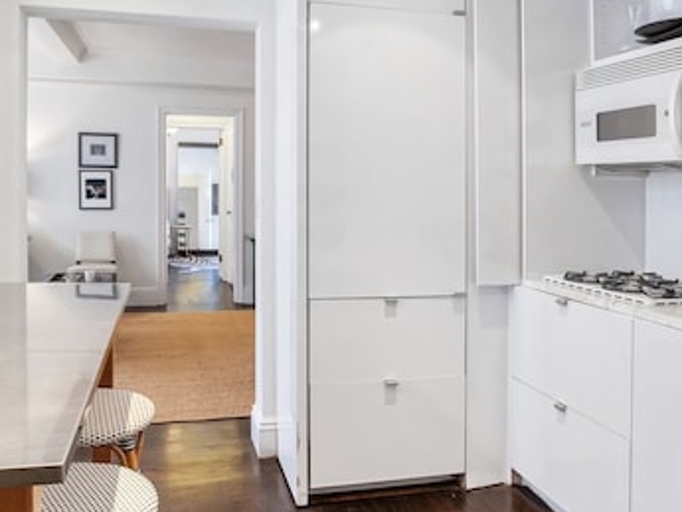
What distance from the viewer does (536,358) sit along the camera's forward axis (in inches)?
103

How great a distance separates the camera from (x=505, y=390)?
9.23 ft

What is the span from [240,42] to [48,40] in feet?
5.36

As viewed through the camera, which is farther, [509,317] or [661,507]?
[509,317]

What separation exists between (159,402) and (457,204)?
2251mm

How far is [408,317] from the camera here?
8.73 ft

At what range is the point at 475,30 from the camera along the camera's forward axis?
2.61m

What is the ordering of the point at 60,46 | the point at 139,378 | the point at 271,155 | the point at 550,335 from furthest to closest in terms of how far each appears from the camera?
the point at 60,46
the point at 139,378
the point at 271,155
the point at 550,335

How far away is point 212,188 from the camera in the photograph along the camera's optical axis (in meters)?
13.0

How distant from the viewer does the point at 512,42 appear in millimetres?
2645

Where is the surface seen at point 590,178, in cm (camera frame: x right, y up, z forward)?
(109, 34, 273)

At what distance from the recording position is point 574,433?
93.4 inches

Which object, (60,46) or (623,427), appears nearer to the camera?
(623,427)

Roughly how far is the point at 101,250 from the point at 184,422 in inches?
139

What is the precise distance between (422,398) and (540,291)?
666 mm

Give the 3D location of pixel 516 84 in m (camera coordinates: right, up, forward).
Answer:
(0.76, 0.75, 2.66)

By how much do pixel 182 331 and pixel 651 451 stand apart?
14.3 feet

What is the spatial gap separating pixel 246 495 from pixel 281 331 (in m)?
0.72

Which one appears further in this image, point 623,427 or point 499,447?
point 499,447

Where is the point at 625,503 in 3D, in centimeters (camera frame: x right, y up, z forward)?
(92, -80, 211)

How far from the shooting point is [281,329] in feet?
9.76

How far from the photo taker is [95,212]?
22.0ft

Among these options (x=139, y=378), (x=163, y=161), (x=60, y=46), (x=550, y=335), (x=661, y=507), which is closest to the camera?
(x=661, y=507)
